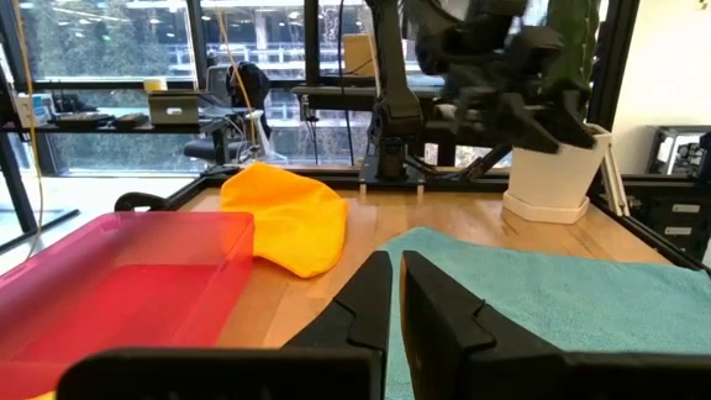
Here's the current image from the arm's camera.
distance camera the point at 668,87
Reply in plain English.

About 298.7 centimeters.

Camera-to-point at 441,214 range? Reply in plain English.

That's 65.4 centimeters.

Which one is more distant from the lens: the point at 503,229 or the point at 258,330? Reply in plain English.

Probably the point at 503,229.

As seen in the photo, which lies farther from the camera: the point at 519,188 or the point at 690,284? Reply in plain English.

The point at 519,188, I'd say.

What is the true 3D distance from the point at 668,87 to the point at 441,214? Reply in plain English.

My estimate is 335.0 centimeters.

